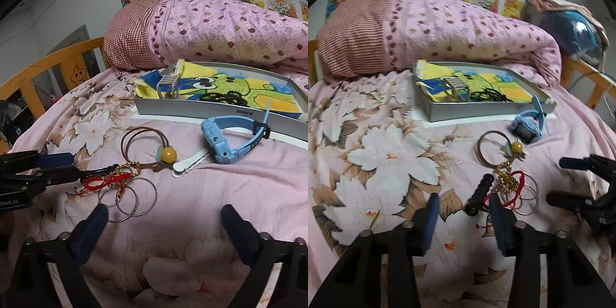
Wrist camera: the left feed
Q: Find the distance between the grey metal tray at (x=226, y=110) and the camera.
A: It's 17.8 cm away.
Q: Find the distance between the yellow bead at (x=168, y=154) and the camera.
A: It's 15.3 cm away.
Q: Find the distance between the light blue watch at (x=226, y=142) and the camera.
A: It's 13.1 cm away.
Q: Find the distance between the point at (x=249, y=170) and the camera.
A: It's 13.1 cm away.
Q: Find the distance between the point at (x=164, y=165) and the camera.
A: It's 16.3 cm away.
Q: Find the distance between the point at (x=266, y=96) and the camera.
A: It's 22.8 cm away.
